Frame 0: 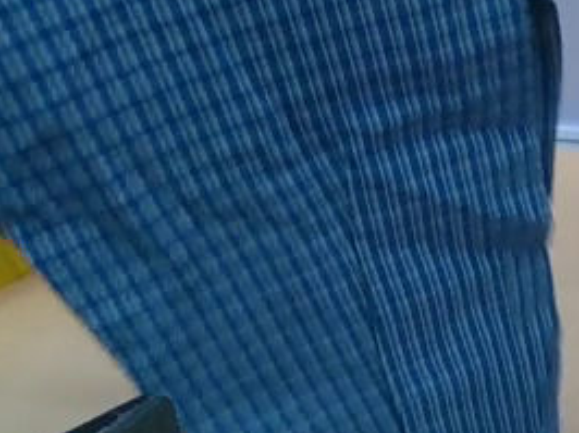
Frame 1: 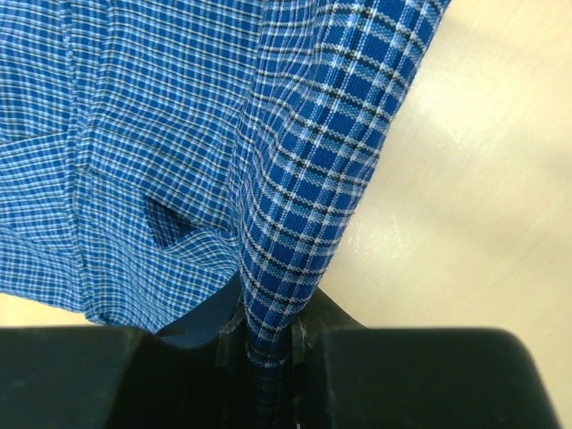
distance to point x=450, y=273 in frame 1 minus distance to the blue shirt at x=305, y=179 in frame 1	6.5 in
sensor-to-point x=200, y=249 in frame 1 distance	8.0 in
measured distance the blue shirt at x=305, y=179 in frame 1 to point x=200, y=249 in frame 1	5.7 in
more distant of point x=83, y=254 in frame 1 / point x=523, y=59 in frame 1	point x=83, y=254 in frame 1
